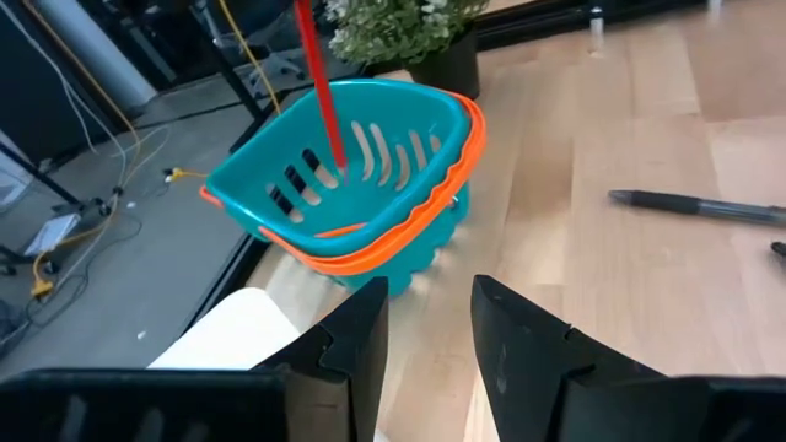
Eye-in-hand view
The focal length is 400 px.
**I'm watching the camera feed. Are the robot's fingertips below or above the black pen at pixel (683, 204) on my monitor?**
The robot's fingertips appear below the black pen at pixel (683, 204) in the frame.

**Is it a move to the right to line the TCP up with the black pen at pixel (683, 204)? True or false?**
true

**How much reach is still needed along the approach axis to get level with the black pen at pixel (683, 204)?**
Still 6 in.

